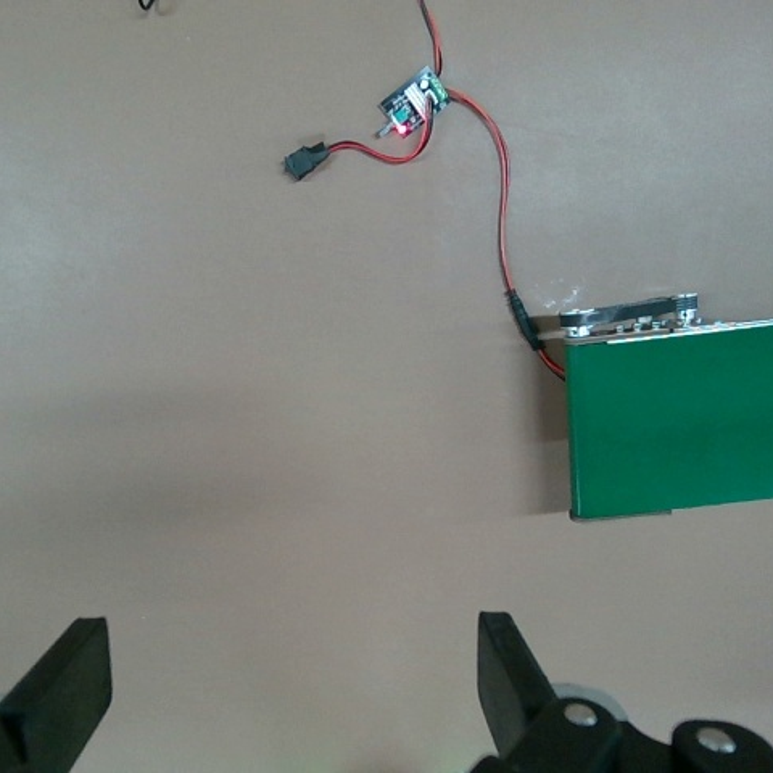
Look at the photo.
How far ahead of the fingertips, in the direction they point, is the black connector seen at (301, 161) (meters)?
Approx. 0.38 m.
